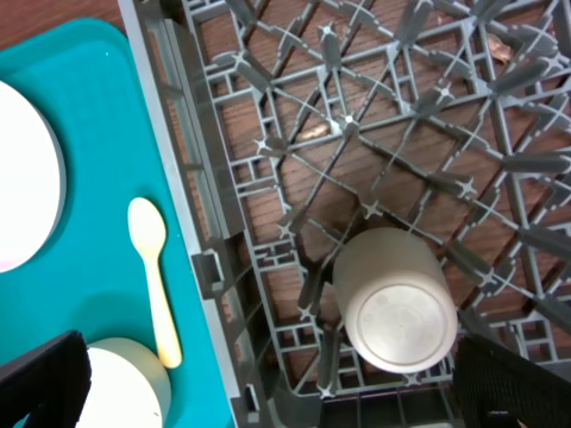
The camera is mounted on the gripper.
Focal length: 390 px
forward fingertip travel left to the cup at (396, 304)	3.4 inches.
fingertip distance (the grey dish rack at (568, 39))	11.8 inches.
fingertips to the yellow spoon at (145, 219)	10.6 inches.
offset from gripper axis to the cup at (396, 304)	2.5 inches to the right and 2.1 inches down.
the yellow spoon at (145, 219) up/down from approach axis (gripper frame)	3.0 inches down.
